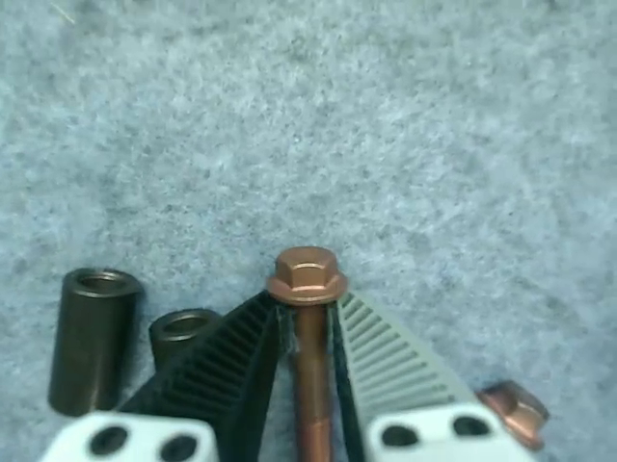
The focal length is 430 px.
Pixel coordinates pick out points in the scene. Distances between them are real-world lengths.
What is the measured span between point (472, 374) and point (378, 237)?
4.8 cm

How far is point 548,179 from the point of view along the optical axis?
0.11m

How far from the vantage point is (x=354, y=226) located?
4.36 inches

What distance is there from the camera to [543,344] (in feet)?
0.39

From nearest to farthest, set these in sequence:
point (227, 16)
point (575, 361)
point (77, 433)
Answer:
point (77, 433)
point (227, 16)
point (575, 361)

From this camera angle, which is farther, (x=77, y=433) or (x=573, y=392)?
(x=573, y=392)

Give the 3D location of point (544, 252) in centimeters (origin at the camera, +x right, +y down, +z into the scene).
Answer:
(6.2, 0.6, 11.5)

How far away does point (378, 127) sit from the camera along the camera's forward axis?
4.18 inches

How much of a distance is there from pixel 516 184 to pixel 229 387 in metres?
0.08

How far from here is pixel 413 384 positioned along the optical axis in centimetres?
8.7

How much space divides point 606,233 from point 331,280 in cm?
7.4

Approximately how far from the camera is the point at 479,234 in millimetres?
113

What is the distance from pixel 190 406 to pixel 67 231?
5.6 cm

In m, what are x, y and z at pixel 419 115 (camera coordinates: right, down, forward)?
(0.027, -0.028, 0.106)

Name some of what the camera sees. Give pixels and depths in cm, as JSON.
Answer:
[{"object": "bolt", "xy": [306, 274], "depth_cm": 10.7}]

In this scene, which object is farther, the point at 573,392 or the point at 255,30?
the point at 573,392

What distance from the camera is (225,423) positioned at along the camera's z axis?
0.263 feet

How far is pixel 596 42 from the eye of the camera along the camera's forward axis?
10.5cm
